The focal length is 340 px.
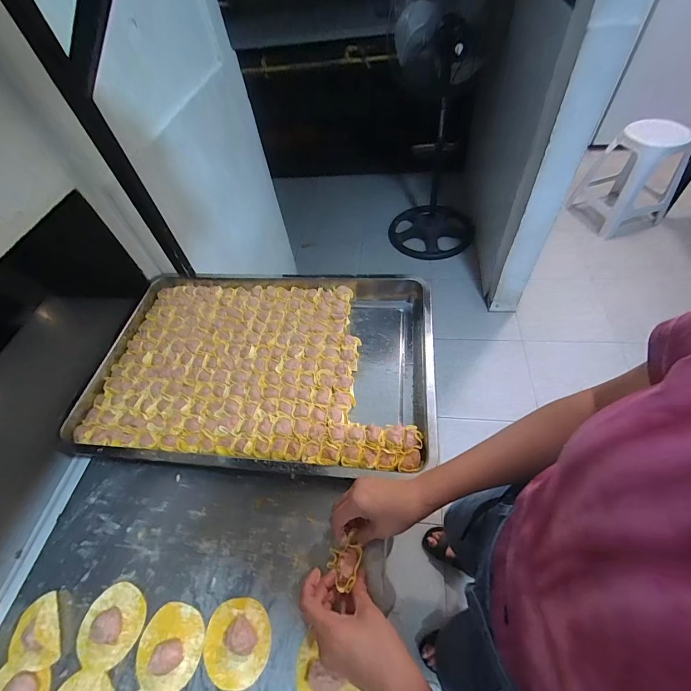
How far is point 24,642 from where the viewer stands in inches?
15.82

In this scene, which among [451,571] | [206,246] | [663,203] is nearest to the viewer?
[206,246]

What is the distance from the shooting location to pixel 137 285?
0.726 meters

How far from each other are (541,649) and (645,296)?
2072 millimetres

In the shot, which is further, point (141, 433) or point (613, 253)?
point (613, 253)

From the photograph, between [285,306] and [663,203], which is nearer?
[285,306]

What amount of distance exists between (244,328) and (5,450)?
0.521 m

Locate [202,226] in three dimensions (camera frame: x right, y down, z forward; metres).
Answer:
(-0.394, -0.326, 0.933)

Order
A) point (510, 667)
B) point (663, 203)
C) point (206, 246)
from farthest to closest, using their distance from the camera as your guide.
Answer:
point (663, 203) > point (206, 246) > point (510, 667)

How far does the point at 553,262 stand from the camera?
168.5cm

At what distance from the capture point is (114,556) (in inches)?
18.37

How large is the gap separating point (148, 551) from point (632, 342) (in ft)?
5.767

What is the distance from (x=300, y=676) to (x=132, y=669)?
19.9cm

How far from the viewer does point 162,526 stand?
484 mm

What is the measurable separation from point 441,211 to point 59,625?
2193mm

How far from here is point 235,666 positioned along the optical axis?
15.19 inches

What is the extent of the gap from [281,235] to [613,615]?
1.477 m

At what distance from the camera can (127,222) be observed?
0.654 meters

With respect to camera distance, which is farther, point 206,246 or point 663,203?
point 663,203

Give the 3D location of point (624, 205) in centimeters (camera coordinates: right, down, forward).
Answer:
(133.3, -67.1, 162.2)

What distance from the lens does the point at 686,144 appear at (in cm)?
142.4

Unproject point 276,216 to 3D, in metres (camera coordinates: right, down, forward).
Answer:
(-0.296, -0.555, 1.463)

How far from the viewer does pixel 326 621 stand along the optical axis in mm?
338
